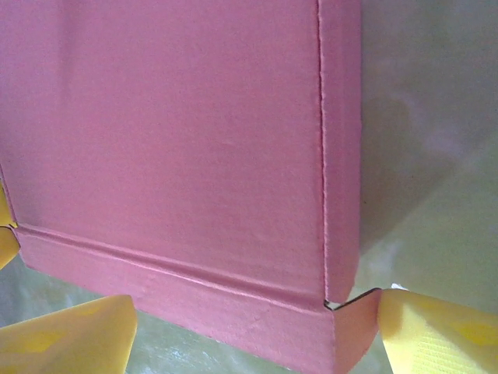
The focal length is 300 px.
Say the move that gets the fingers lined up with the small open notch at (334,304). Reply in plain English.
23 millimetres to the right and 5 millimetres up should do it.
